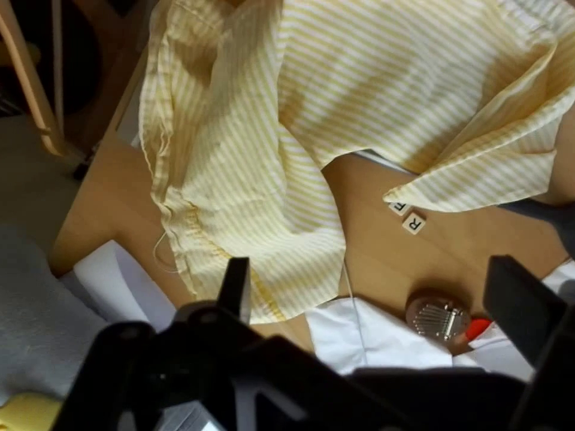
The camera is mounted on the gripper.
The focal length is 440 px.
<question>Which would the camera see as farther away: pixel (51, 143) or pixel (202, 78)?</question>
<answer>pixel (51, 143)</answer>
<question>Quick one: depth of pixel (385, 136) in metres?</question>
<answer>approximately 0.379 meters</answer>
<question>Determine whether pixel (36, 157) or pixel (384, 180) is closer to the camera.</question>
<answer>pixel (384, 180)</answer>
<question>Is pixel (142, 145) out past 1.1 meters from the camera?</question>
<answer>no</answer>
